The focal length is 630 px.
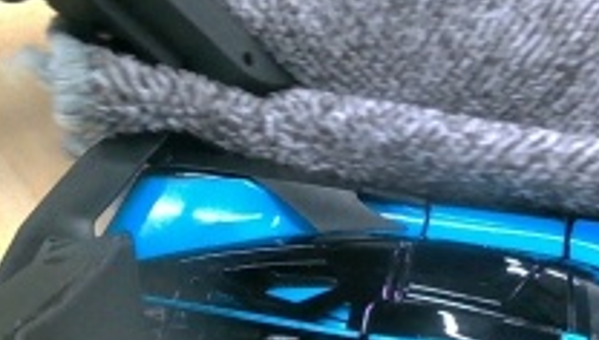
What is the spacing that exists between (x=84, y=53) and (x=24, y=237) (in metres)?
0.033

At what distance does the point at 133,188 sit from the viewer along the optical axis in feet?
0.367

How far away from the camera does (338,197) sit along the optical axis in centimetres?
11.0

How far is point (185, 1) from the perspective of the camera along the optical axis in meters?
0.114

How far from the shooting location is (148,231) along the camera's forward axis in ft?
0.364

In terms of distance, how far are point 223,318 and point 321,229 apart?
0.86 inches

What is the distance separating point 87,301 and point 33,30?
0.145 metres

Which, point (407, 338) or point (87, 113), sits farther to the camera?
point (87, 113)

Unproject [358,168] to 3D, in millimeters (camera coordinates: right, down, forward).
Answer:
(11, 0, 110)

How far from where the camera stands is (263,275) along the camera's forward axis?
10.2cm

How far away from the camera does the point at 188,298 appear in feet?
0.333

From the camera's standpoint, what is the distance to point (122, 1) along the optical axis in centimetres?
11.5

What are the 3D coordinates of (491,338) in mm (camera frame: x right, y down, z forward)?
(27, 24, 83)

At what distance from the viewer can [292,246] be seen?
10.5 centimetres

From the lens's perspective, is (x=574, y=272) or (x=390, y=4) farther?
(x=390, y=4)

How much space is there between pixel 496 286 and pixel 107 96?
0.072m

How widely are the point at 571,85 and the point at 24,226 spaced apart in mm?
91

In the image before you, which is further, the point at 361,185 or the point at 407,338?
the point at 361,185

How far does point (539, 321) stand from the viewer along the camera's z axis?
0.084m

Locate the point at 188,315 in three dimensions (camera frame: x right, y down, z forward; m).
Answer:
(-0.017, 0.023, 0.099)
